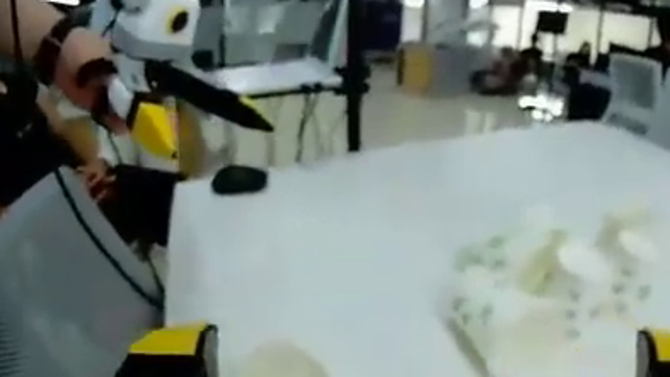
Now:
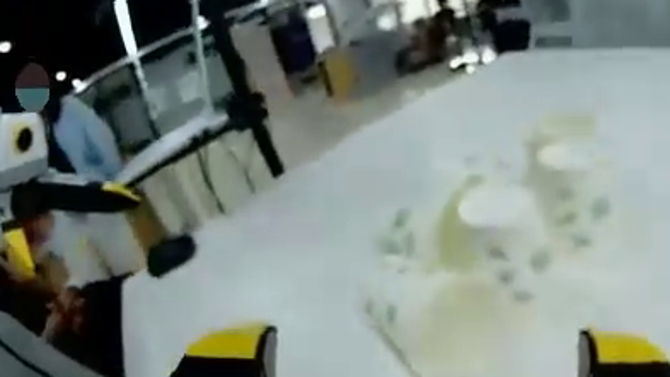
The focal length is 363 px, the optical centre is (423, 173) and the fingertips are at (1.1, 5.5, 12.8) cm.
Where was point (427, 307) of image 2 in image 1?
[519, 319]
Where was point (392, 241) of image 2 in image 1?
[484, 256]
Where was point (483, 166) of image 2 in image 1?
[568, 224]
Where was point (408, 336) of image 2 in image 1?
[495, 337]
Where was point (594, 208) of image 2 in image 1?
[641, 290]
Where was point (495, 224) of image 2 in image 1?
[583, 276]
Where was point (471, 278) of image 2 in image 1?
[550, 308]
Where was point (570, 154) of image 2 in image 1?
[640, 244]
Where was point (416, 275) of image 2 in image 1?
[514, 292]
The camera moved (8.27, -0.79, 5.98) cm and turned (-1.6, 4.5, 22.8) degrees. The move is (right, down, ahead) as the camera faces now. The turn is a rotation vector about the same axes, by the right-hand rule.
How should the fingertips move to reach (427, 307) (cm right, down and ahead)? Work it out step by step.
Match in image 1: (519, 319)
Lens distortion: too large to triangulate
Depth by eye ≈ 18.6 cm
Right of the camera ≈ 0.3 cm
Down from the camera ≈ 7.2 cm
From the fingertips = (right, down, depth) - fingertips = (0.3, 7.2, 18.6) - (1.1, 5.5, 12.8) = (-0.8, 1.7, 5.8) cm
Would closing now pinch that exact spot? no
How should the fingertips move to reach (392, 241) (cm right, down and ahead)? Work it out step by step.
Match in image 1: (484, 256)
Lens distortion: small
Corrected for the turn = (484, 256) rotated by (1.6, -4.5, -22.8) degrees = (480, 221)
Disparity in x = 480 - 392 = 88 px
Pixels from centre = 480 - 423 = 57 px
Depth = (focal length · move right - pixels from centre · move ahead) / disparity = (363 · 8.27 - 57 · 5.98) / 88 = (3002.01 - 340.86) / 88 = 2661.15 / 88 = 30.2 cm
Right of the camera ≈ -2.5 cm
Down from the camera ≈ 5.8 cm
From the fingertips = (right, down, depth) - fingertips = (-2.5, 5.8, 30.2) - (1.1, 5.5, 12.8) = (-3.6, 0.3, 17.4) cm
Would closing now pinch that exact spot? no
